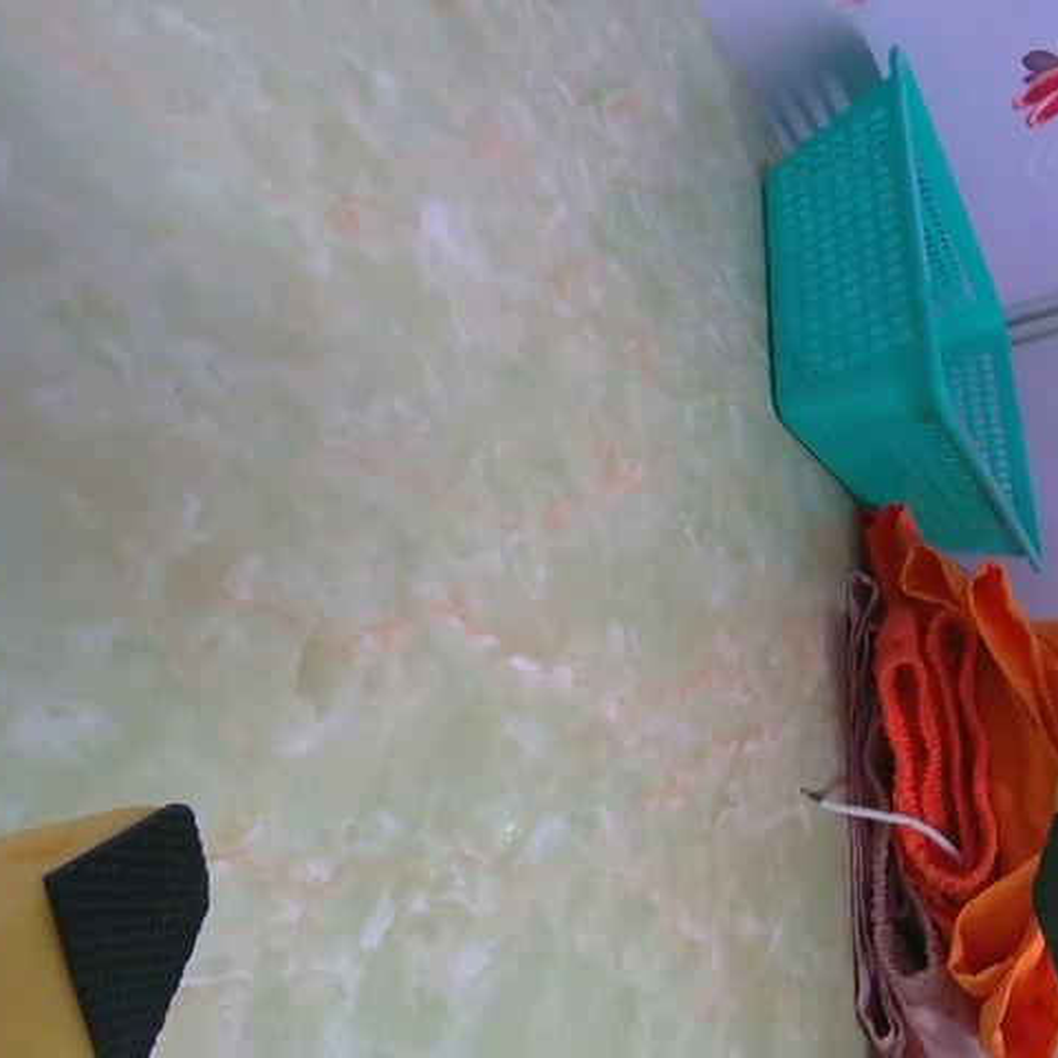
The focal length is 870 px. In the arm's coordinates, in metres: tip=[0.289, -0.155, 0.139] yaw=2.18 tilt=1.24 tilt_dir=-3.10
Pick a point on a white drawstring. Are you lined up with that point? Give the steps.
White drawstring: at (843, 810)
Where the gripper would land, going straight down: (41, 830)
Error right in the picture: about 0.424 m
Error up in the picture: about 0.041 m
Picture right, in the arm's axes = (cos(yaw), sin(yaw)) = (cos(2.18), sin(2.18)) = (-0.572, 0.820)
Picture up, in the arm's axes = (-sin(yaw), cos(yaw)) = (-0.820, -0.572)
Move = error right * picture right + error up * picture up = 0.424 * (-0.572, 0.820) + 0.041 * (-0.820, -0.572) = (-0.276, 0.324) m
Goal = tip + move = (0.289, -0.155) + (-0.276, 0.324) = (0.013, 0.169) m
Length of the move = sqrt((-0.276)^2 + 0.324^2) = 0.426 m
Lined up (within 0.02 m)? 0.426 >= 0.02, so no
